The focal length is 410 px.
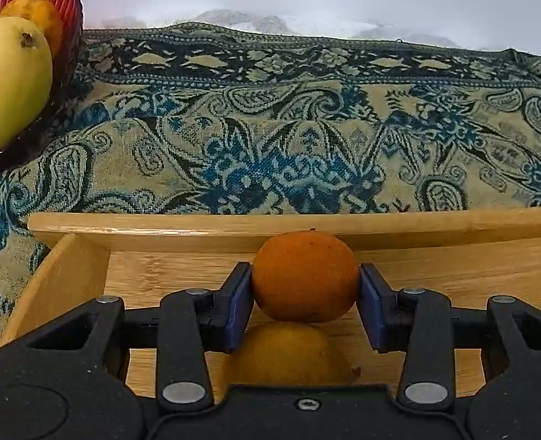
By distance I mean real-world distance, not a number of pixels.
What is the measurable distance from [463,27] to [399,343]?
1.500 feet

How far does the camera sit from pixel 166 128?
231 mm

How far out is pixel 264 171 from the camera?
0.239 metres

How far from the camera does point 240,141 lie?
0.235m

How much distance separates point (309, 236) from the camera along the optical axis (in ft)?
0.479

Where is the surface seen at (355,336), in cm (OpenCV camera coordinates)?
(3.7, 5.3, 17.9)

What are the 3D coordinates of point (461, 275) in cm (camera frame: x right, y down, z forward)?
(9.8, 3.0, 19.7)

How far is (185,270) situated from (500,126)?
26.3 cm

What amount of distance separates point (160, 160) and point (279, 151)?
0.229ft

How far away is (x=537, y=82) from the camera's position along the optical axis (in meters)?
0.350

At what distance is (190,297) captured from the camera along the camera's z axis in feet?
0.342

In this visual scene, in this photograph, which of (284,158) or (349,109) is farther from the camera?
(349,109)

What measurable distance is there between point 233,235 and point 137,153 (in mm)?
83

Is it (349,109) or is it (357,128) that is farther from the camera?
(349,109)

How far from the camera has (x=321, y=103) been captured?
0.291 meters

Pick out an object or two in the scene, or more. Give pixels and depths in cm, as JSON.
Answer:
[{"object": "yellow fruit", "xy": [291, 352], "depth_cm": 12.4}]

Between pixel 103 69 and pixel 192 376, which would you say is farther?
pixel 103 69

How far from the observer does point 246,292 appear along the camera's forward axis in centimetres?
13.3
